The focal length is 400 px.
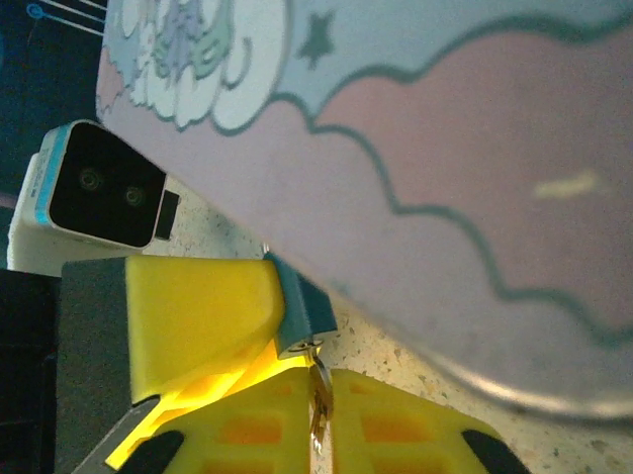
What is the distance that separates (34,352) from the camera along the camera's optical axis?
0.114 m

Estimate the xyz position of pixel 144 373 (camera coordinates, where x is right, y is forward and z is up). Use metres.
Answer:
(-0.036, 0.082, -0.029)

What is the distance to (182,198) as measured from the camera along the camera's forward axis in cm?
28.0

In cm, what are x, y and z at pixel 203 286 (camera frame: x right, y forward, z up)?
(-2.7, 9.3, -1.2)

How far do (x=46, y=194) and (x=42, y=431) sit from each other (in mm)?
80

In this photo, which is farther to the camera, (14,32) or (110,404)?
(14,32)

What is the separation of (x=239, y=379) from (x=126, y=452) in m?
0.030

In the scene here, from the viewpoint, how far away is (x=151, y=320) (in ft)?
0.286

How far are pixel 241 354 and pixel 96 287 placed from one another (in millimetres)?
40

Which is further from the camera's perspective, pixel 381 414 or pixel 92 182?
pixel 92 182

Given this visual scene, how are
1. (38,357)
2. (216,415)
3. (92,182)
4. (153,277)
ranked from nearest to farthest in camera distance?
(216,415)
(153,277)
(38,357)
(92,182)

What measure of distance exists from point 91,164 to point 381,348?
126 millimetres

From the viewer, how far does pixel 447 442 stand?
0.060 meters

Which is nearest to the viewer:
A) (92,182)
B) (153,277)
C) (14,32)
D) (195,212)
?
(153,277)

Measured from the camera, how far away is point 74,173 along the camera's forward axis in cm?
14.5

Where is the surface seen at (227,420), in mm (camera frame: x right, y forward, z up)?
(-16, 69, -33)

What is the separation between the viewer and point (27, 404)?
10.9cm

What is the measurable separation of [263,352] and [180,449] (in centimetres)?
4.3

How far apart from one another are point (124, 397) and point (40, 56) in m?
0.645

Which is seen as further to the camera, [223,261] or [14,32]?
[14,32]

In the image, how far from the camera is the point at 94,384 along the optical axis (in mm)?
89

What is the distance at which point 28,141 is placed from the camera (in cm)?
55.0

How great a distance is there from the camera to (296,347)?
99mm
